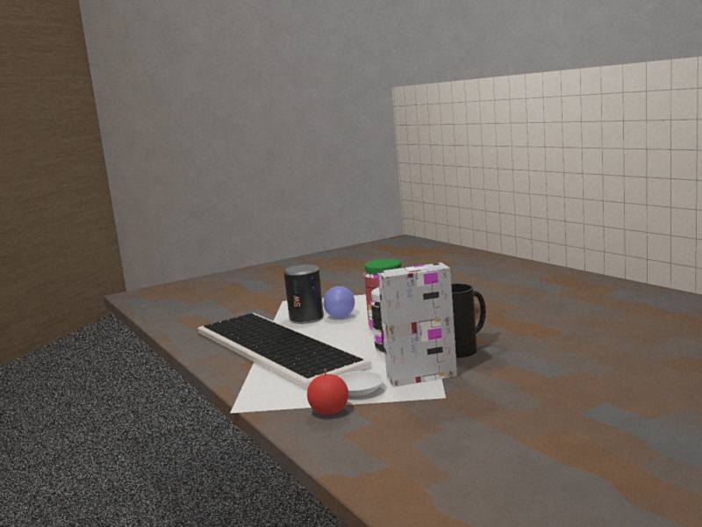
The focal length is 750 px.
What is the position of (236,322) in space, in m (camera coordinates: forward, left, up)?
(1.546, 0.236, -0.122)

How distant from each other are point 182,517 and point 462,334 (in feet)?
4.775

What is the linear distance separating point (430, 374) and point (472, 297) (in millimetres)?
166

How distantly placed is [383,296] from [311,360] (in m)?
0.204

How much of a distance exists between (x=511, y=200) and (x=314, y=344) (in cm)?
80.6

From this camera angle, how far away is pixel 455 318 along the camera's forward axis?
4.129 feet

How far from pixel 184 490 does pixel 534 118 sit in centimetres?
164.9

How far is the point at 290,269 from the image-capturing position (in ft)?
5.114

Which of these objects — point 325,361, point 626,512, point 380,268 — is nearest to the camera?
point 626,512

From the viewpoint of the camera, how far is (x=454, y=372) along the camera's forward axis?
1191 millimetres

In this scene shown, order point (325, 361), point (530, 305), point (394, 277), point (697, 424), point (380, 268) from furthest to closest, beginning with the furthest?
1. point (530, 305)
2. point (380, 268)
3. point (325, 361)
4. point (394, 277)
5. point (697, 424)

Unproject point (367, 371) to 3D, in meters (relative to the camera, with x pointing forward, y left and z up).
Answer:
(1.200, -0.026, -0.174)

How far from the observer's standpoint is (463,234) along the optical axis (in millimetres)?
2134

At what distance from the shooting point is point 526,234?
190.8 cm

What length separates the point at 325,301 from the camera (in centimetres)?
154.3

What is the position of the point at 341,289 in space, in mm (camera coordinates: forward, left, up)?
(1542, 19, -53)

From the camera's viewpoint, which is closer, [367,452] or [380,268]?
[367,452]

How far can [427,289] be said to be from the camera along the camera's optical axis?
1.154m

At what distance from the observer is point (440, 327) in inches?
46.09

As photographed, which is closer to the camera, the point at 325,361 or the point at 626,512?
the point at 626,512

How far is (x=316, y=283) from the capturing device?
1540 millimetres

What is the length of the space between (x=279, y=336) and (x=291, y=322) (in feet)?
0.466

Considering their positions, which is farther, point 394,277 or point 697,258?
point 697,258
